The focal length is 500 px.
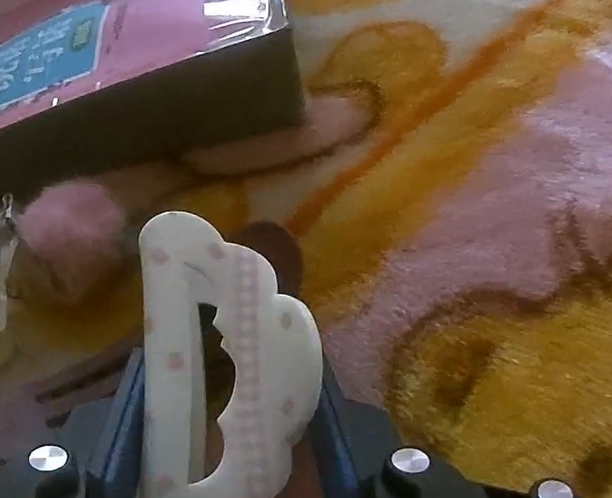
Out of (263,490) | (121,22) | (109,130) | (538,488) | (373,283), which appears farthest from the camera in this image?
(121,22)

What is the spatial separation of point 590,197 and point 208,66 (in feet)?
0.434

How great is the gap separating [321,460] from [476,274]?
0.073m

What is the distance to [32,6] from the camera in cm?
29.6

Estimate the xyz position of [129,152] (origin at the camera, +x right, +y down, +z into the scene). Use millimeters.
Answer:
(-67, -37, 178)

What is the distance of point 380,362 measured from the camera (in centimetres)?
12.7

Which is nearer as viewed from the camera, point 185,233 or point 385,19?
point 185,233

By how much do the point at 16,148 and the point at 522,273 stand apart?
0.178 m

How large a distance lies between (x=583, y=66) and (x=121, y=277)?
0.200m

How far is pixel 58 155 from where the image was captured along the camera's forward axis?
0.558 feet

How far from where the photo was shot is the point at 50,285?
0.445 feet

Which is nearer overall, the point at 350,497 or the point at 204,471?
the point at 350,497

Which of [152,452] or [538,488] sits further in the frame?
[152,452]

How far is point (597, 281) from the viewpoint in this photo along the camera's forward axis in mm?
127

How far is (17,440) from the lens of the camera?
10.5 centimetres

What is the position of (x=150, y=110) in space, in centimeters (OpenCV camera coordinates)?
(-5.4, -4.9, 16.3)

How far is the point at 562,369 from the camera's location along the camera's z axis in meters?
0.116

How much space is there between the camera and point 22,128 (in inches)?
6.06

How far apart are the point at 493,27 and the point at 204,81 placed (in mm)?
132

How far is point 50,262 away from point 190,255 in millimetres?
59

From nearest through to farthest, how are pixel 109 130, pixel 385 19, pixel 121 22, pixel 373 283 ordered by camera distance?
pixel 373 283 < pixel 109 130 < pixel 385 19 < pixel 121 22

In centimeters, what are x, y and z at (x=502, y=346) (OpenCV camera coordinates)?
(5.3, 2.5, 12.3)

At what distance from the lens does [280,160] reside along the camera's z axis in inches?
6.90
